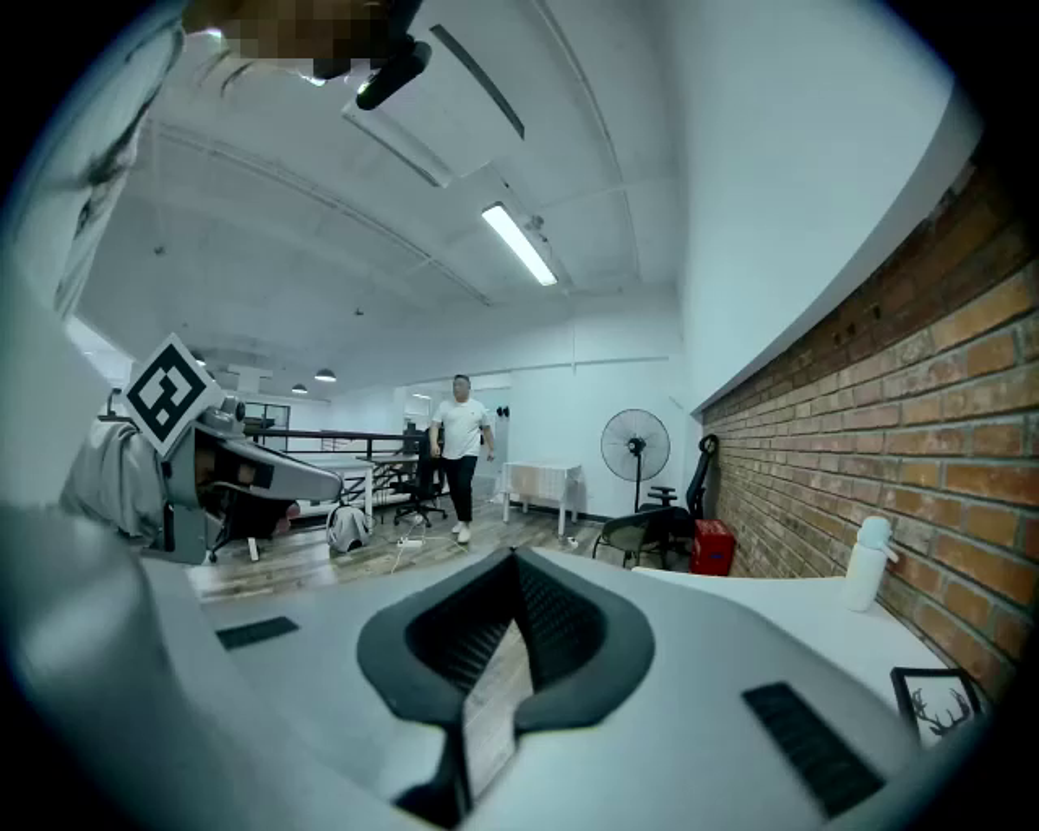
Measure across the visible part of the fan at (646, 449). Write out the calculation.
Physical size ≈ 70.7 cm
Opposite edges: (612, 471), (667, 436)
Size in the image = √((667 - 612)² + (471 - 436)²) = 65 px
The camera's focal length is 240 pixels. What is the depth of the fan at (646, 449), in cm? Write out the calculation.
Distance = focal length · physical size / size in the image = 240 · 70.7 / 65 = 261.0 cm
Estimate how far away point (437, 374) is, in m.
4.160
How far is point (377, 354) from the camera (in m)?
4.784
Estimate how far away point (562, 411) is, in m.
3.241
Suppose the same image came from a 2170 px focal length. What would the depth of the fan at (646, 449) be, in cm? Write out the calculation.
Distance = focal length · physical size / size in the image = 2170 · 70.7 / 65 = 2360.3 cm
